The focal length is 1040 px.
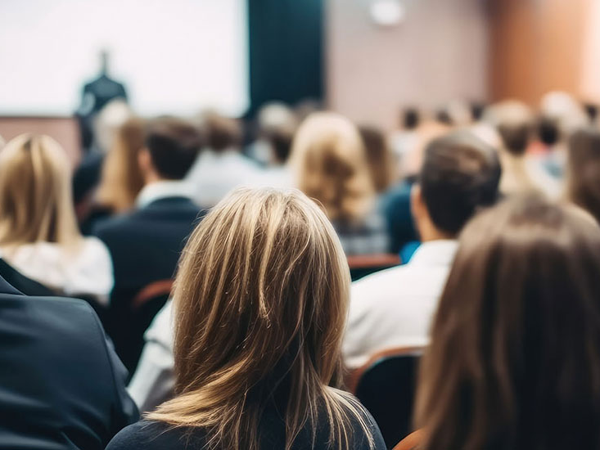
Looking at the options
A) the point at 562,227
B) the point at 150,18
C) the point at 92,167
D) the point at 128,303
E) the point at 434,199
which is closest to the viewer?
the point at 562,227

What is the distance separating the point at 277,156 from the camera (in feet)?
18.5

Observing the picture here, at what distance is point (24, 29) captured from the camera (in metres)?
9.75

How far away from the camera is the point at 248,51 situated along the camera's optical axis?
35.5ft

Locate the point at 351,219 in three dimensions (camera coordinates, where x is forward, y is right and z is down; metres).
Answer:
(4.19, 0.21, -0.02)

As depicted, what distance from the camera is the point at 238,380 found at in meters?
1.22

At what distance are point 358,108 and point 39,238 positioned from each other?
8888mm

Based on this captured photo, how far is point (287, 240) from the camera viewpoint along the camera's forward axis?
1.22 m

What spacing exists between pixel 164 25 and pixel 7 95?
5.52ft

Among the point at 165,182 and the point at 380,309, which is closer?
the point at 380,309

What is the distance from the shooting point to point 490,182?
276 cm

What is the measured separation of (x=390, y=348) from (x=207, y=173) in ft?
11.9

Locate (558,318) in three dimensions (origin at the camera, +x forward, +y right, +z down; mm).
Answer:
(907, 227, 82)

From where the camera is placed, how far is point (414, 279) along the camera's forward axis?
239 cm

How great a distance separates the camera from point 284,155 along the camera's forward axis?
5611 millimetres

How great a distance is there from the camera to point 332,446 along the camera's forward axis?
123 centimetres

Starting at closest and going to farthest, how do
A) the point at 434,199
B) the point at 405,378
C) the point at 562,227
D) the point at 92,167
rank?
the point at 562,227
the point at 405,378
the point at 434,199
the point at 92,167

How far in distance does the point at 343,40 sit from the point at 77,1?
9.97ft

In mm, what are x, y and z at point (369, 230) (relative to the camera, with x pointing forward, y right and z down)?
(4265, 286, 22)

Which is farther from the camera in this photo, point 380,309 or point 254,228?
point 380,309

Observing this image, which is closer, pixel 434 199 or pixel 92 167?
pixel 434 199

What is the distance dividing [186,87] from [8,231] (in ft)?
25.0

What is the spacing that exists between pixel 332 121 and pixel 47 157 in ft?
5.06
